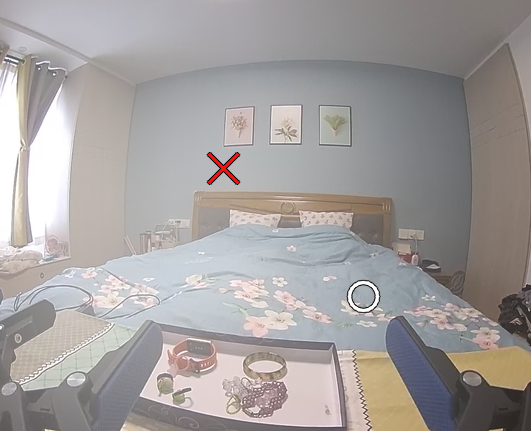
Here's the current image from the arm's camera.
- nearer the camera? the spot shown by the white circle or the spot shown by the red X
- the spot shown by the white circle
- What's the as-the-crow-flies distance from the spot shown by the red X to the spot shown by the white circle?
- 2.0 metres
